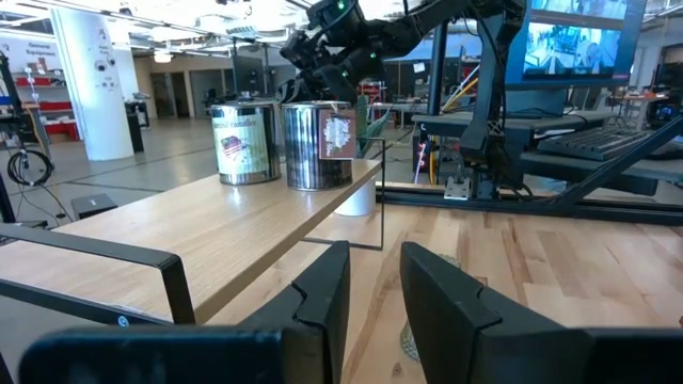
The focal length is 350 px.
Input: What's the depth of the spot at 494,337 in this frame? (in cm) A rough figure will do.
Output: 5cm.
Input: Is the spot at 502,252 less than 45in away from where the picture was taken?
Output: Yes.
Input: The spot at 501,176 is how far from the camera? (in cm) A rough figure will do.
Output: 69cm.
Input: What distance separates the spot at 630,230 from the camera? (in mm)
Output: 580mm.
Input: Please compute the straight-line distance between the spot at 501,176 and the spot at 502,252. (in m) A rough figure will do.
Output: 0.22m.
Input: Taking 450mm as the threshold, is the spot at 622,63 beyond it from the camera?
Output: Yes.
